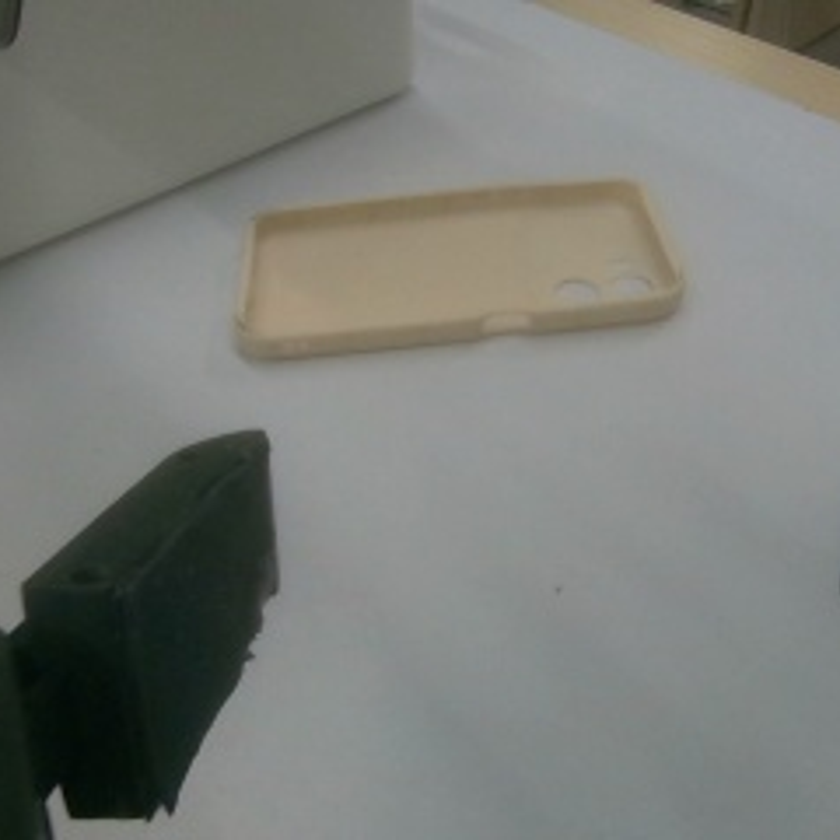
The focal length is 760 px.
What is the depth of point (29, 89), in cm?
27.7
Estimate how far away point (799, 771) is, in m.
0.181
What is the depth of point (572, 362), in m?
0.268
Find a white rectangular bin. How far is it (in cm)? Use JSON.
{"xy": [64, 124], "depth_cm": 29.2}
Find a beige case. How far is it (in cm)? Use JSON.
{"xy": [453, 264], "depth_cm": 30.3}
